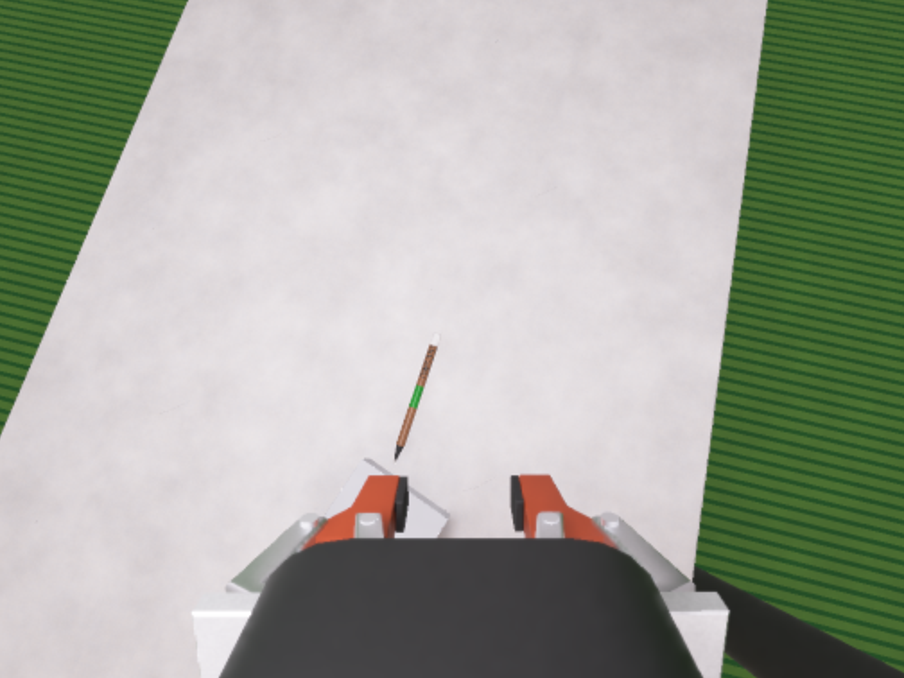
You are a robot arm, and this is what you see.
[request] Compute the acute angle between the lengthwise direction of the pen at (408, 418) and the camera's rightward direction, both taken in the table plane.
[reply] 72 degrees.
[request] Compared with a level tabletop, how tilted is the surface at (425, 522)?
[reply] 0 degrees.
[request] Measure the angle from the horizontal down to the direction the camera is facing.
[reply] 78 degrees.
